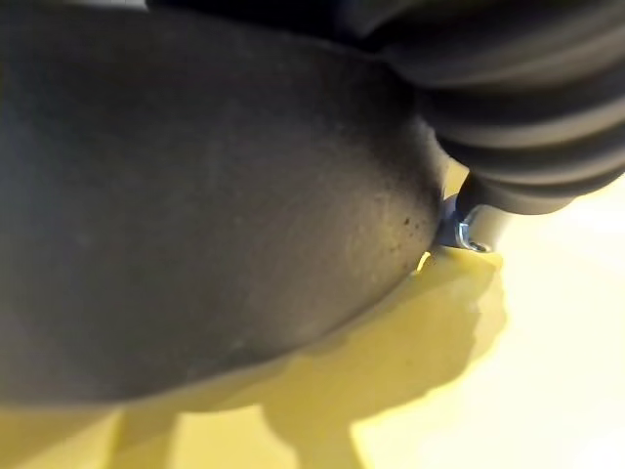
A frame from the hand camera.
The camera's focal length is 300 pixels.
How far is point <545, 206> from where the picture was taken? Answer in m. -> 0.109 m.
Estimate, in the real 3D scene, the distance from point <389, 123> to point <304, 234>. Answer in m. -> 0.047 m.
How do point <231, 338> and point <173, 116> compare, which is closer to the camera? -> Point <173, 116>.
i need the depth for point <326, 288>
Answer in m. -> 0.093 m.
